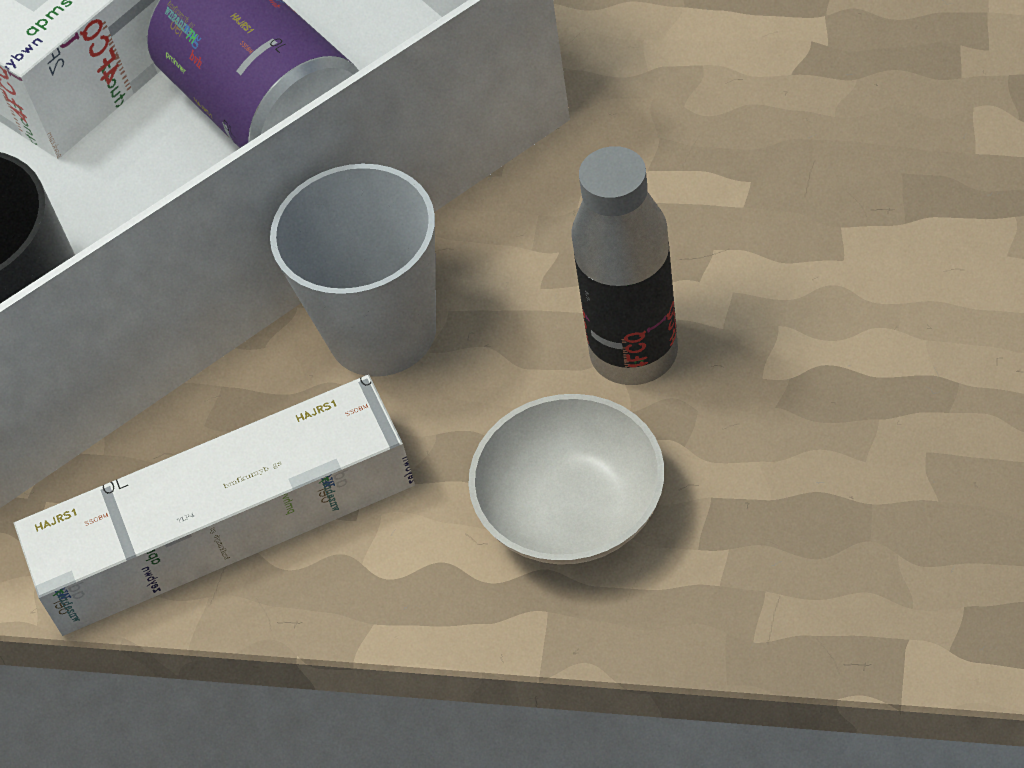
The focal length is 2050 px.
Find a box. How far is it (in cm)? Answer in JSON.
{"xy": [213, 505], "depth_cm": 95.1}
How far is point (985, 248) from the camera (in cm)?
103.1
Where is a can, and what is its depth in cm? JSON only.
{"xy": [243, 60], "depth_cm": 106.6}
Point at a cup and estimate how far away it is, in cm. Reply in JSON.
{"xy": [357, 249], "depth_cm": 103.6}
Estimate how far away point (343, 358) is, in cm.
102.3
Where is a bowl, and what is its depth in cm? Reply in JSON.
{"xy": [566, 478], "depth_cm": 97.7}
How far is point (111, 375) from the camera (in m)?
1.003
